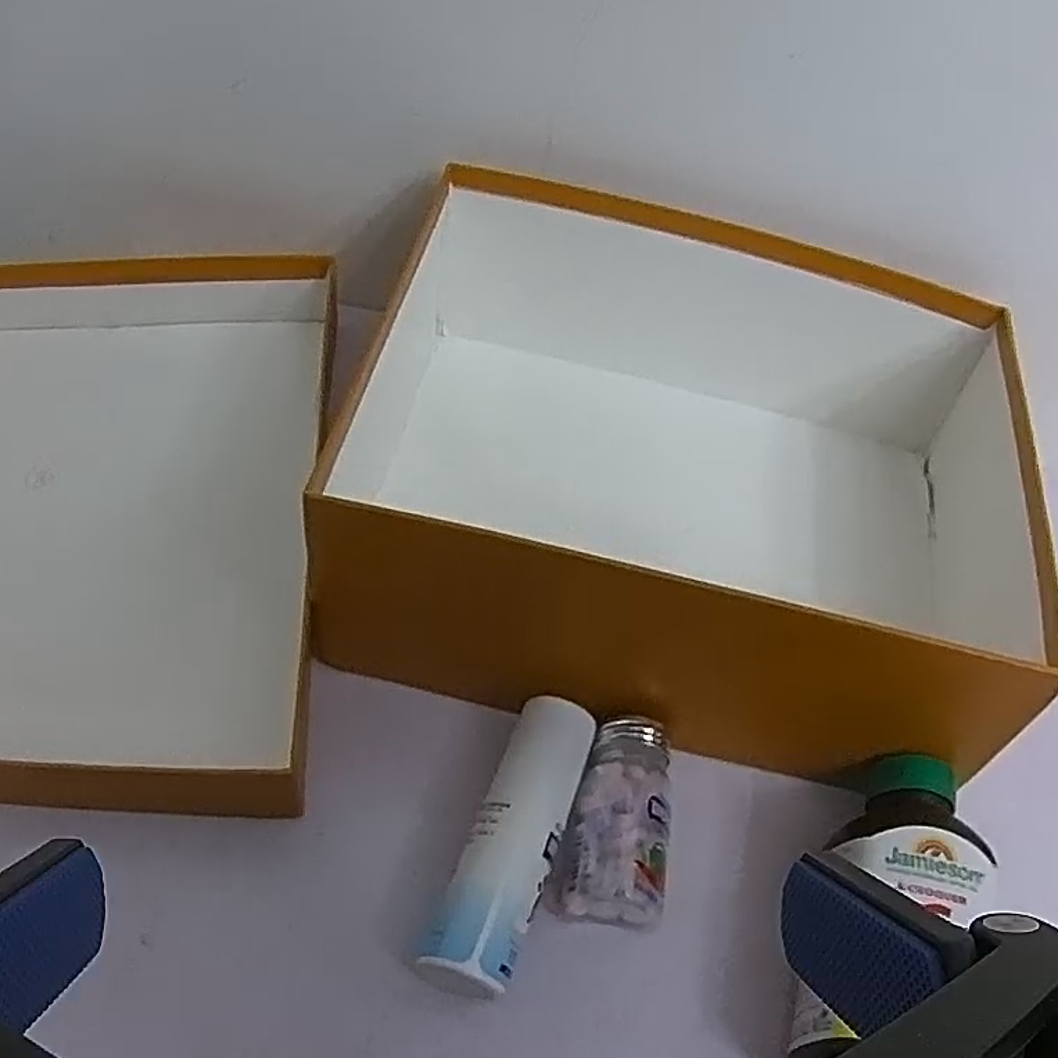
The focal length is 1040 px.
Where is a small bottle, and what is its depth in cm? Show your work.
Position in the image: (474, 936)
Endpoints: (471, 829), (550, 864)
Span in the image = sqrt((550 - 471)^2 + (864 - 829)^2) = 86 px
Real span: about 4.0 cm
Depth = focal length * real span / span in the image = 1040 * 4.0 / 86 = 48.4 cm
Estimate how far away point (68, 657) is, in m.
0.536
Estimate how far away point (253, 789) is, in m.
0.478
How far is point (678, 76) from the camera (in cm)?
55.8
